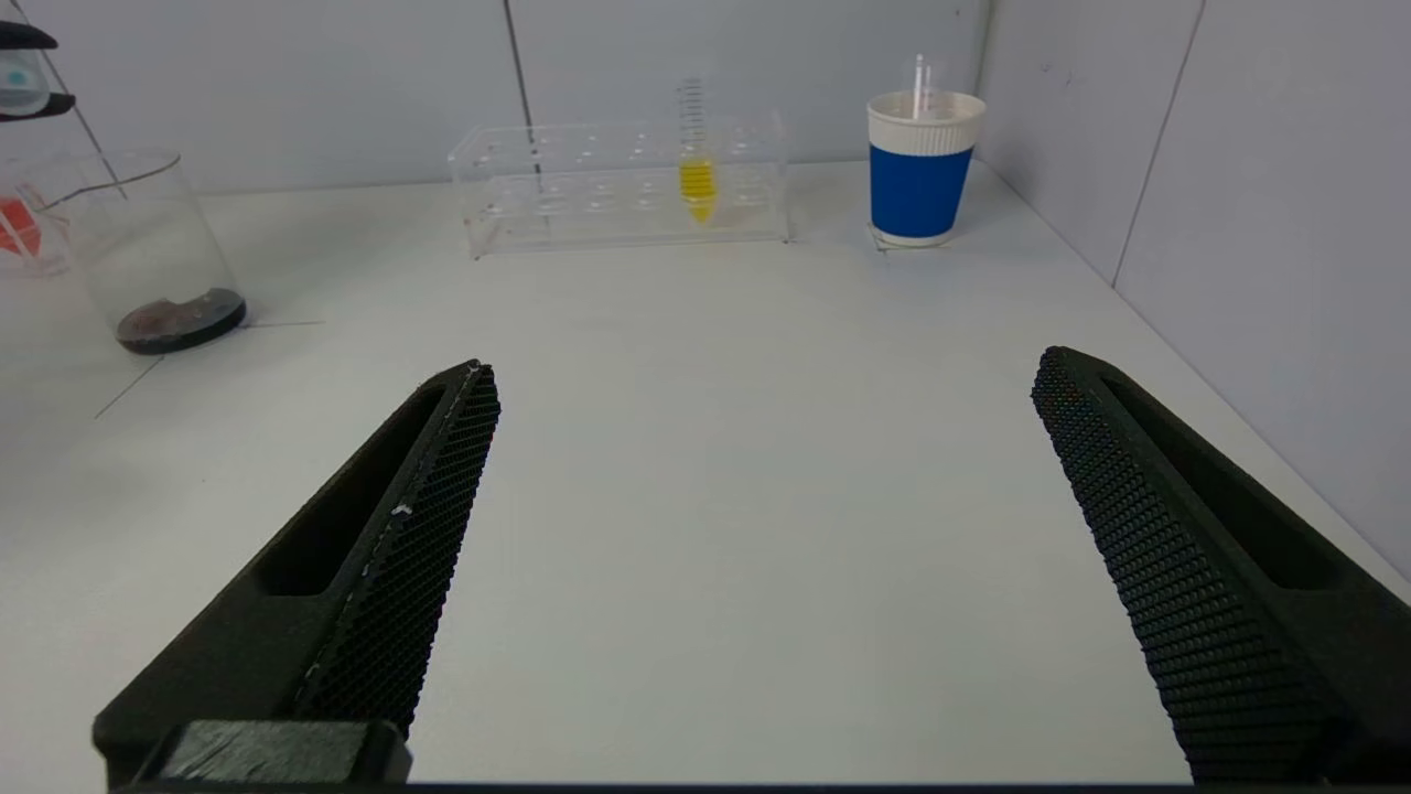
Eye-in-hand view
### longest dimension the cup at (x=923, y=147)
approximately 3.6 inches

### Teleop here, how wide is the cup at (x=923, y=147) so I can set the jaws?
approximately 2.5 inches

